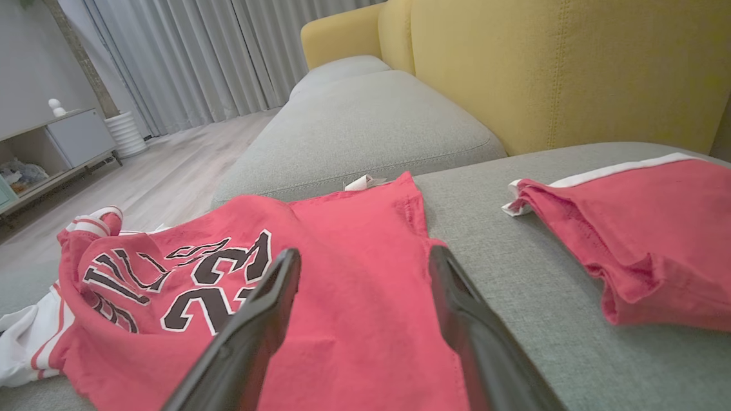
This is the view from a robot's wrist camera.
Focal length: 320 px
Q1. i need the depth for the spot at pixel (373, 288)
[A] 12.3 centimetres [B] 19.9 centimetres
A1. [B] 19.9 centimetres

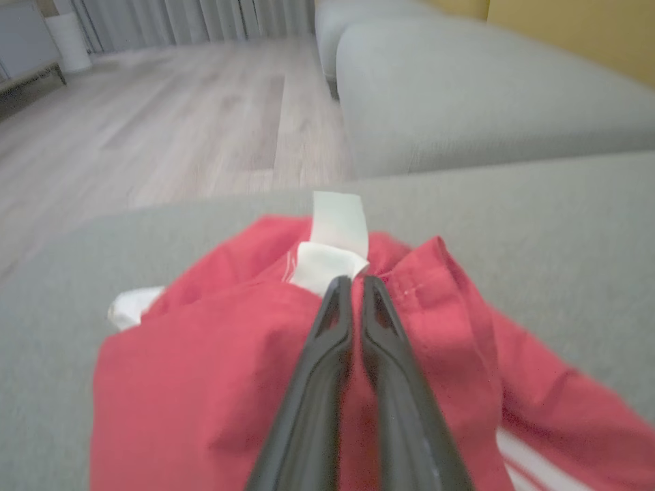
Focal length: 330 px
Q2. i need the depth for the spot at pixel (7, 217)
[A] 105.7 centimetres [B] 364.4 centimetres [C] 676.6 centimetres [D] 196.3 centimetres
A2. [A] 105.7 centimetres

